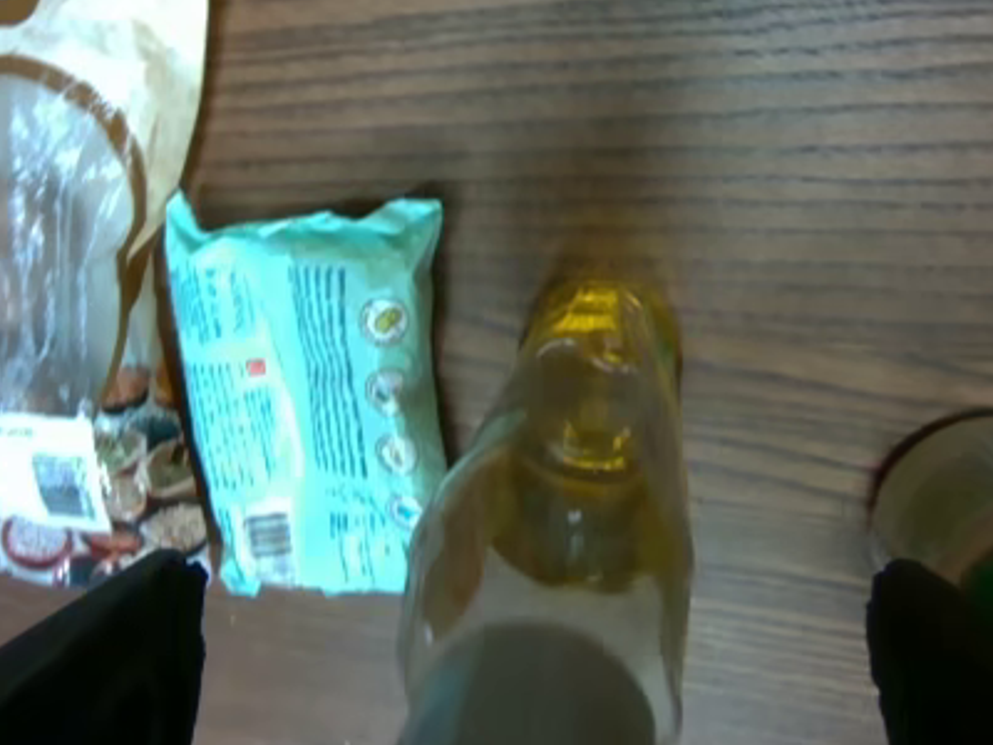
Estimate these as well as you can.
[request] If the photo is flipped horizontally, on which side of the snack pouch located at (301, 294) would the bottle located at (549, 559) appear: right or left?
[reply] Left
[request] First claim: the snack pouch located at (301, 294) is closer to the camera than the bottle located at (549, 559). Second claim: the bottle located at (549, 559) is closer to the camera than the snack pouch located at (301, 294). Which should be accepted, the second claim or the first claim?
[reply] The second claim
[request] Using top-left origin pixel coordinates, which of the bottle located at (549, 559) or the snack pouch located at (301, 294) has the minimum vertical coordinate?
[reply] The snack pouch
[request] With only rightward moves allowed in the camera's view, which of the bottle located at (549, 559) or the snack pouch located at (301, 294) should be moved to close the gap between them?
[reply] The snack pouch
